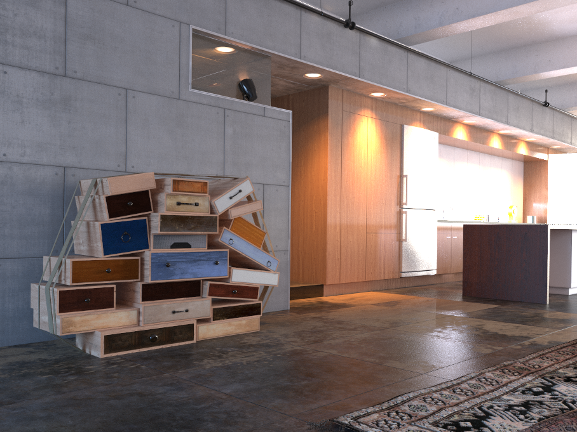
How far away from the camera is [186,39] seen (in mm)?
5228

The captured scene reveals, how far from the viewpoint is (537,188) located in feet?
39.9

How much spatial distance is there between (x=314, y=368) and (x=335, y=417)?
0.90 meters

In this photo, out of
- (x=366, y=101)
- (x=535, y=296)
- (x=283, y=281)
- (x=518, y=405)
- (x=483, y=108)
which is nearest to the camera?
(x=518, y=405)

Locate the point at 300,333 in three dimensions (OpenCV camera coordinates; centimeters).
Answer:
(10, 98, 467)

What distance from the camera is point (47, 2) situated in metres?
4.41

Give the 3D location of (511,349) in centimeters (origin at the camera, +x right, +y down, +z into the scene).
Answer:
(165, 99, 404)

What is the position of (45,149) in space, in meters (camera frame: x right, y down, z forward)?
(-1.82, -0.50, 4.38)

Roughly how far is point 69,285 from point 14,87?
1.55 metres

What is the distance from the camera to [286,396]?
9.56ft

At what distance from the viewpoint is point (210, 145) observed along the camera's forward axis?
5394 millimetres

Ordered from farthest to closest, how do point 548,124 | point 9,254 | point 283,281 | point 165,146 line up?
point 548,124 → point 283,281 → point 165,146 → point 9,254

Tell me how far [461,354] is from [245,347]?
1.55 m

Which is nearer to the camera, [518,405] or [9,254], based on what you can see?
[518,405]

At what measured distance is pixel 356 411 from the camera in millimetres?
2580

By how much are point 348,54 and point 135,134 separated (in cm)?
301

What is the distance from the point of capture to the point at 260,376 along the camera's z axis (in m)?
3.31

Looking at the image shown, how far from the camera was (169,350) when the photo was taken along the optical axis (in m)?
4.02

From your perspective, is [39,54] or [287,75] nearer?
[39,54]

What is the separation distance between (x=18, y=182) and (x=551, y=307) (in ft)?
18.2

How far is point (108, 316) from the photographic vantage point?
392 centimetres

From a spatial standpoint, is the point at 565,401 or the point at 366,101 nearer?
the point at 565,401

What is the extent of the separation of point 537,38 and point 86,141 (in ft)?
24.2
